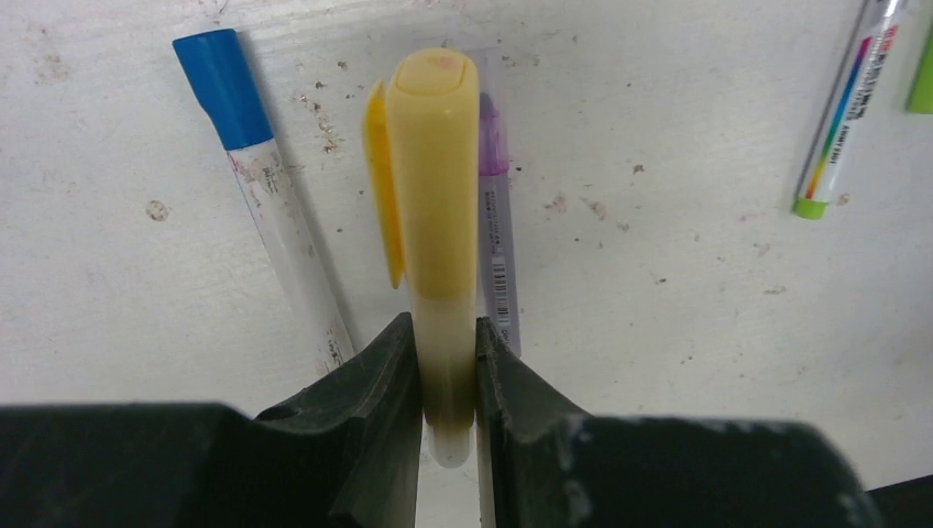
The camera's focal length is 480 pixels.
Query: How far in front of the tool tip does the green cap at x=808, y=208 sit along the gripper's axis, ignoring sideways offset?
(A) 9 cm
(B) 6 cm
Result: (B) 6 cm
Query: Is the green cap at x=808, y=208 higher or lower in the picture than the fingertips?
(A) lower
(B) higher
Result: (B) higher
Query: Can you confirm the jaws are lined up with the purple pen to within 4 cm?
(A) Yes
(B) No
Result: (A) Yes
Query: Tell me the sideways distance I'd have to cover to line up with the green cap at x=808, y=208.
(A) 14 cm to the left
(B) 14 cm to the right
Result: (B) 14 cm to the right
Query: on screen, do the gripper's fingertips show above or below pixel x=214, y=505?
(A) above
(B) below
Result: (A) above
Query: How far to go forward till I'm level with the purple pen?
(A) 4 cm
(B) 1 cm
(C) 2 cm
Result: (A) 4 cm
